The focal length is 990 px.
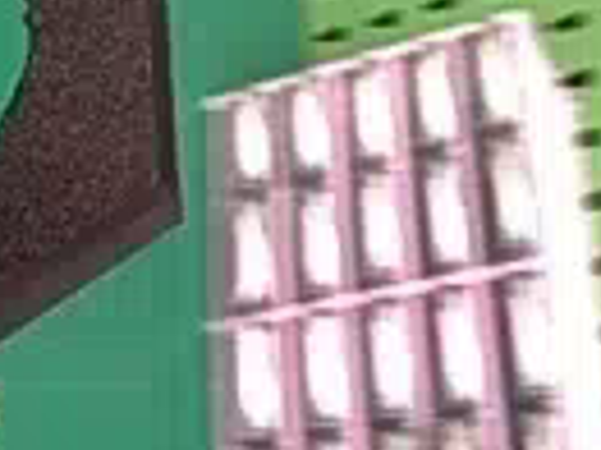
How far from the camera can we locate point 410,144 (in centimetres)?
60.9

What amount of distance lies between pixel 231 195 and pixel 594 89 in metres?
0.286

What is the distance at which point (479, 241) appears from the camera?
0.570m

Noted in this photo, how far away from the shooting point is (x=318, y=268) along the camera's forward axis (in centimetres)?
61.6

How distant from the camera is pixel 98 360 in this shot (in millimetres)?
526

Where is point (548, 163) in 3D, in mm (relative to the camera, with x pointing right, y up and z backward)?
(155, 38, -612)

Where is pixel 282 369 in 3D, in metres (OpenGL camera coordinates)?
(-0.010, -0.088, -0.599)

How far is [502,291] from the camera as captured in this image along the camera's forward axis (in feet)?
1.834

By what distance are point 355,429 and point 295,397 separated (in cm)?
4.5

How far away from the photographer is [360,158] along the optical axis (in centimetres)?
62.3

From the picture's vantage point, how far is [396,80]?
0.631 metres

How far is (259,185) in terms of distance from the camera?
0.647 meters

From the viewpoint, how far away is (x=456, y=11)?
2.654ft

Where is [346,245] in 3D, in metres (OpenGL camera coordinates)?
(0.029, -0.013, -0.609)

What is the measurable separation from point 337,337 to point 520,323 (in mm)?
113

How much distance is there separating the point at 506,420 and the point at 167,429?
19.2cm
